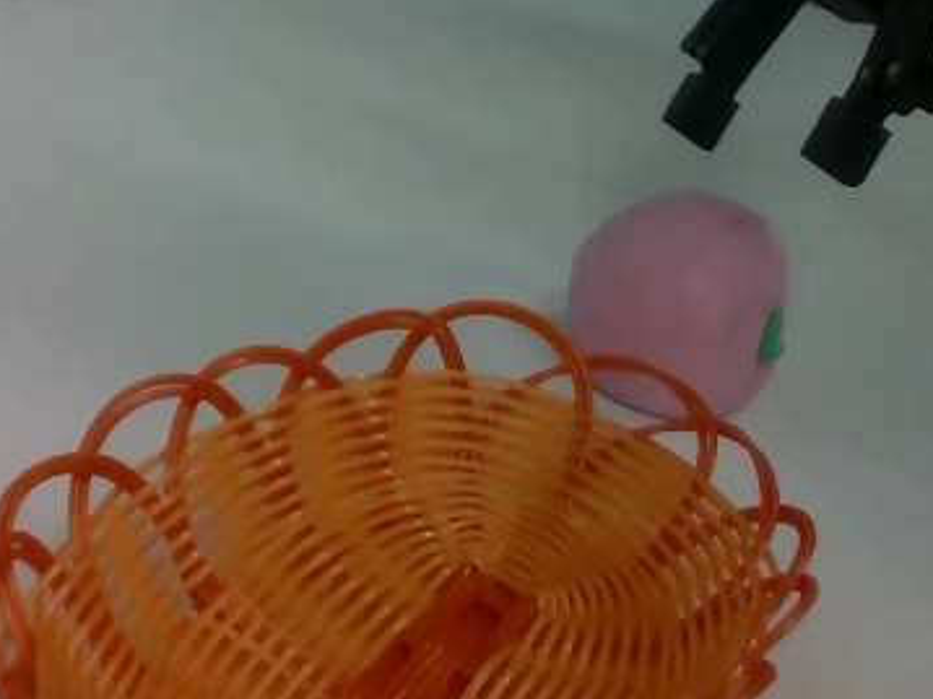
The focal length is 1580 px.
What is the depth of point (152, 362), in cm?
38.4
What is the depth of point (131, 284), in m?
0.419
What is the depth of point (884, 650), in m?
0.333
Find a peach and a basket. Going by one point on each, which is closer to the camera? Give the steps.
Peach: pixel (682, 300), depth ≈ 39.4 cm
Basket: pixel (398, 588), depth ≈ 30.3 cm
Compare the depths: 30.3 < 39.4
Closer: basket
